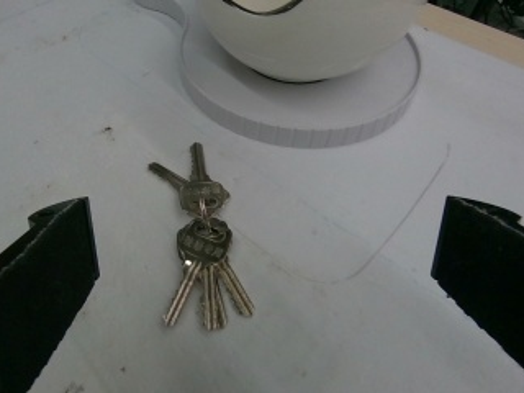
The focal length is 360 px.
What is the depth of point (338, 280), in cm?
16.8
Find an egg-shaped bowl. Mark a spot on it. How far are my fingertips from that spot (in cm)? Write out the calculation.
Where the fingertips would meet: pixel (253, 217), depth ≈ 11.2 cm
Egg-shaped bowl: pixel (305, 31), depth ≈ 16.8 cm
Ahead = object depth - fingertip depth = 16.8 - 11.2 = 5.6 cm
Right of the fingertips ≈ 2.9 cm
Down from the fingertips ≈ -8.4 cm
Straight-line distance = sqrt(ahead^2 + right^2 + down^2) = sqrt(5.6^2 + 2.9^2 + (-8.4)^2) = 10.5 cm
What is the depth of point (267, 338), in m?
0.154
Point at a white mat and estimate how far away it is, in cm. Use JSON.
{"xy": [2, 105], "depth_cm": 23.7}
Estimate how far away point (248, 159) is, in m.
0.210
